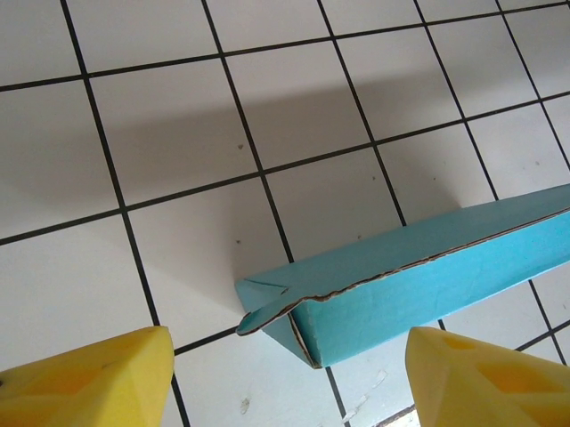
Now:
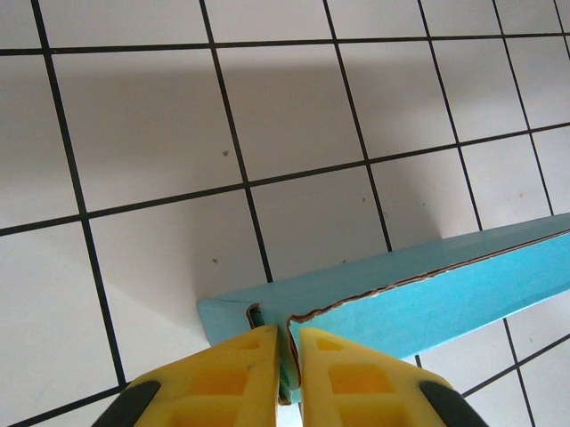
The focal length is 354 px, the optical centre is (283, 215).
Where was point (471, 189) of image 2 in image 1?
[482, 160]
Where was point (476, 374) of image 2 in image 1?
[506, 341]
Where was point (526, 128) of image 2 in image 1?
[536, 98]
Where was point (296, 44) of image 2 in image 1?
[296, 44]
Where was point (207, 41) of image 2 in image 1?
[216, 51]
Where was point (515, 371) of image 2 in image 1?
[549, 338]
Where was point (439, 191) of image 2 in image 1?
[449, 165]
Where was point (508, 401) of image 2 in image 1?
hidden
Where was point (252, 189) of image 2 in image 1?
[267, 176]
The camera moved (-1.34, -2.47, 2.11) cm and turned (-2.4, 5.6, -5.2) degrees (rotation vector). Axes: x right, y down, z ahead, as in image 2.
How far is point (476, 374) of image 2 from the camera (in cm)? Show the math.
Match in image 1: (506, 341)
Lens distortion: small
Corrected for the turn = (506, 341) rotated by (2.4, -5.6, 5.2) degrees = (447, 335)
Disparity in y = 335 - 374 = -39 px
Pixels from centre = 335 - 215 = 120 px
Depth = (focal length * move down - pixels from centre * move ahead) / disparity = (354 * (-2.47) - 120 * 2.11) / (-39) = (-874.38 - 253.2) / (-39) = -1127.58 / (-39) = 28.9 cm
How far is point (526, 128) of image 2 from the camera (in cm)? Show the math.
Match in image 1: (536, 98)
Lens distortion: small
Corrected for the turn = (536, 98) rotated by (2.4, -5.6, 5.2) degrees = (499, 110)
Disparity in x = 499 - 526 = -27 px
Pixels from centre = 499 - 283 = 216 px
Depth = (focal length * move right - pixels from centre * move ahead) / disparity = (354 * (-1.34) - 216 * 2.11) / (-27) = (-474.36 - 455.76) / (-27) = -930.12 / (-27) = 34.4 cm
